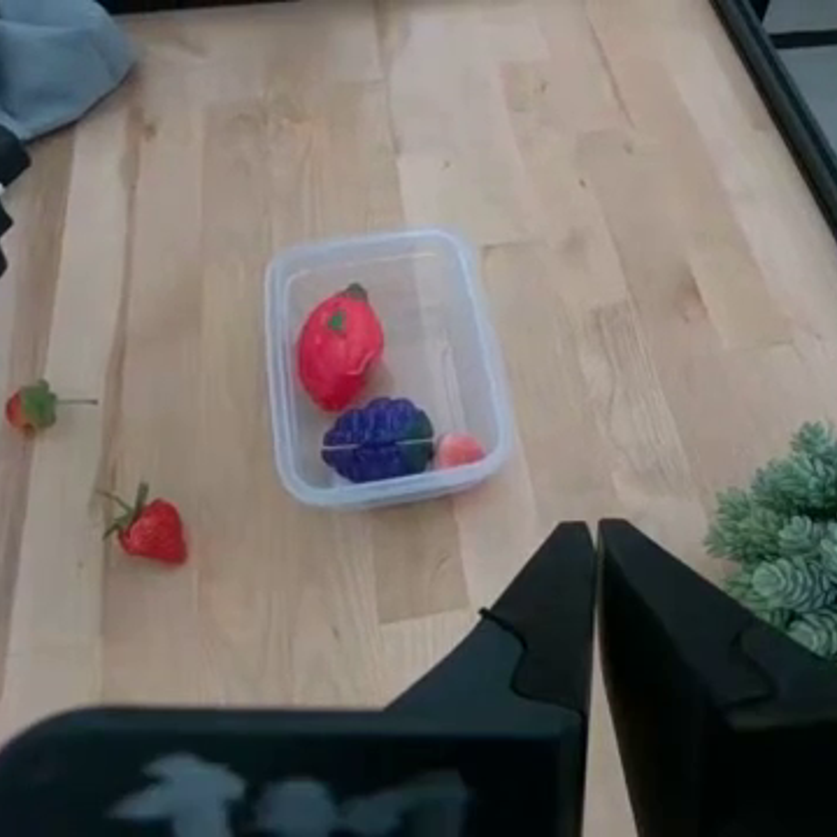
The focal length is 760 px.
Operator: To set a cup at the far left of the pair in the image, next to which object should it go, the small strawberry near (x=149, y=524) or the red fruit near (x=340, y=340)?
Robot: the small strawberry
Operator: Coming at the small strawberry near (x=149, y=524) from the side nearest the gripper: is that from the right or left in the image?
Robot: right
